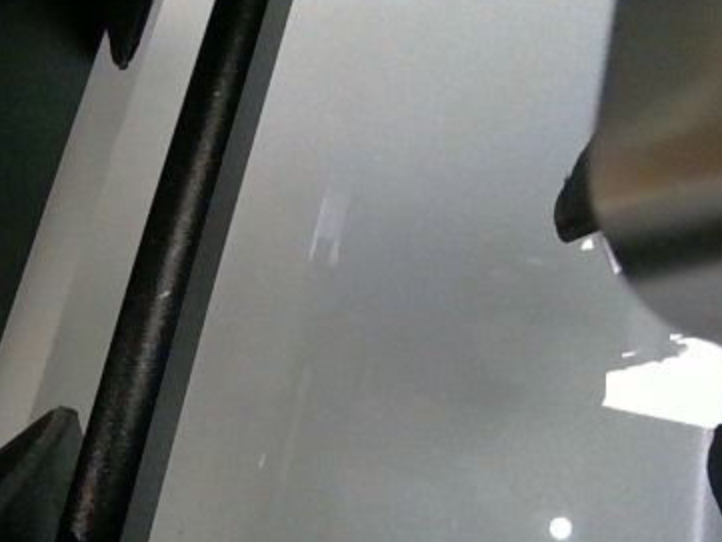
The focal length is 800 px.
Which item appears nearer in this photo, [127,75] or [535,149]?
[127,75]

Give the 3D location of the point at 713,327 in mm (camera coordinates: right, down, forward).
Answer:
(40, 6, 93)

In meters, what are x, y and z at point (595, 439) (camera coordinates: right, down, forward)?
(0.071, 0.051, 0.248)

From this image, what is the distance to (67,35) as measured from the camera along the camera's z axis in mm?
110

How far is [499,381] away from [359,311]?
50 mm

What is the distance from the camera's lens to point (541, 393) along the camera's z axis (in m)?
0.25

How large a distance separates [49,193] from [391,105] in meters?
0.19

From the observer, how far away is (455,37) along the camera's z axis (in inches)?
11.71

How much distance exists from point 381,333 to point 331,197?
0.171 feet

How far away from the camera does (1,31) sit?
0.311ft

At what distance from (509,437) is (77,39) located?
0.18 meters

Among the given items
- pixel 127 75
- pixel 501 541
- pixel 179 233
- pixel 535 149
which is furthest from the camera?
pixel 535 149

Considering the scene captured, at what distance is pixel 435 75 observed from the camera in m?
0.29

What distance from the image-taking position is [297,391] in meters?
0.26

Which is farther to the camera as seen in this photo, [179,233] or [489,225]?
[489,225]

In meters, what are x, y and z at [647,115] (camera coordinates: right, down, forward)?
(0.030, -0.016, 0.086)

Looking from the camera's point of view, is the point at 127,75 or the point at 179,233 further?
the point at 127,75

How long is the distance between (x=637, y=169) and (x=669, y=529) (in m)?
0.18

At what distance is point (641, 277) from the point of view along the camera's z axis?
0.09 metres

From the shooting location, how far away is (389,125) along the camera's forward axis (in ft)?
0.94

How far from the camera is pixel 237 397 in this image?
0.850ft

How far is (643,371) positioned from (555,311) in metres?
0.03

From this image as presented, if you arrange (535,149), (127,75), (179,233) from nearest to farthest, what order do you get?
(179,233), (127,75), (535,149)
